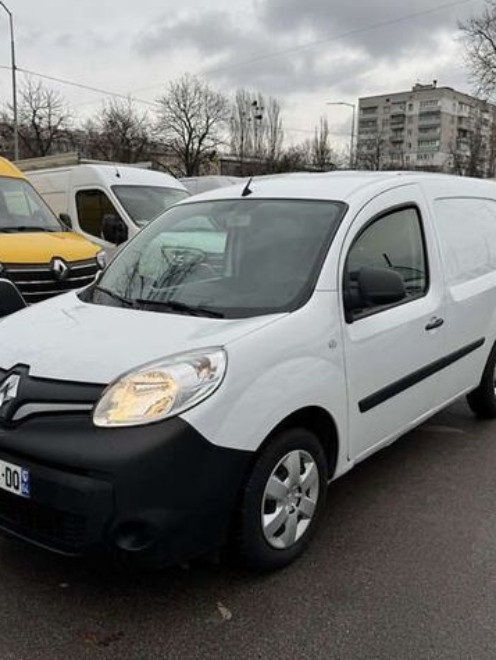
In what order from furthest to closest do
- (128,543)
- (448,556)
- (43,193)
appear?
(43,193) > (448,556) > (128,543)

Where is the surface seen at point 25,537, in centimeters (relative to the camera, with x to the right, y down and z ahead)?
(-90, 84, 267)

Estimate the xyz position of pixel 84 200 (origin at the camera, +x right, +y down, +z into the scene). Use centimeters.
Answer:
(-265, -210, 1050)

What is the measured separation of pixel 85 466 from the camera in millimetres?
2458

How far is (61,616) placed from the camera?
272cm

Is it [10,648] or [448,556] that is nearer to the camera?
[10,648]

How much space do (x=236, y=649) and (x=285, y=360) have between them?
116 centimetres

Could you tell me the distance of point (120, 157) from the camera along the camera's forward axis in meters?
48.3

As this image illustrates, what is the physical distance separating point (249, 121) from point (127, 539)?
51965mm

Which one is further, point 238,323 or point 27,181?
point 27,181

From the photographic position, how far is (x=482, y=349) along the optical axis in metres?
4.67

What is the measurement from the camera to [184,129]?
4993 cm

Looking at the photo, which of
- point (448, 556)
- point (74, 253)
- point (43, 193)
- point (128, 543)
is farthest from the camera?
point (43, 193)

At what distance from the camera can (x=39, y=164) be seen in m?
15.1

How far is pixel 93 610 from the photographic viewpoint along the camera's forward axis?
108 inches

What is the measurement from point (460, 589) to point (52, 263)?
500 centimetres

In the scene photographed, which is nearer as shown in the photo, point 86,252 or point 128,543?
point 128,543

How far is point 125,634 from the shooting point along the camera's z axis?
2615mm

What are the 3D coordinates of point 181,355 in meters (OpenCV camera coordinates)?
(-0.27, 0.10, 2.66)

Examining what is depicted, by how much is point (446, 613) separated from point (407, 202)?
229 cm

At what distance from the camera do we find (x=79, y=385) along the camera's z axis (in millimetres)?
2621

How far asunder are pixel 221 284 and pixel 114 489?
1.31 meters

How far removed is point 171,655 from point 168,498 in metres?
0.60
